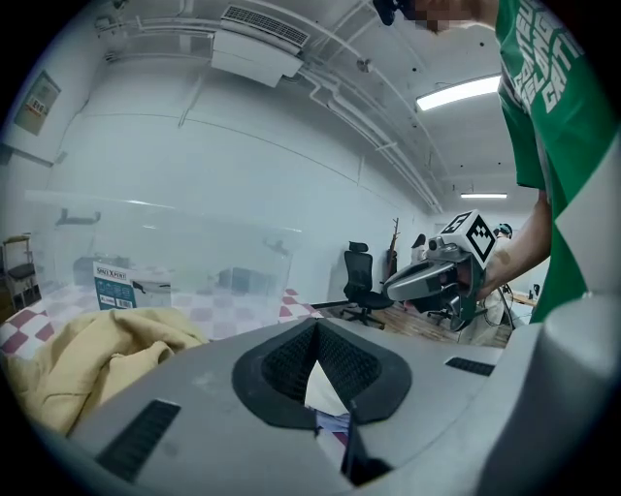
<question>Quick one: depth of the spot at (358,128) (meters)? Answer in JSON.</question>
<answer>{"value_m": 1.72}</answer>
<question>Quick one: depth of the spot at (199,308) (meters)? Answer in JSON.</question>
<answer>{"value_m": 0.20}</answer>
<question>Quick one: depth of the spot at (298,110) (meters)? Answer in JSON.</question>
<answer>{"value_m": 1.63}</answer>
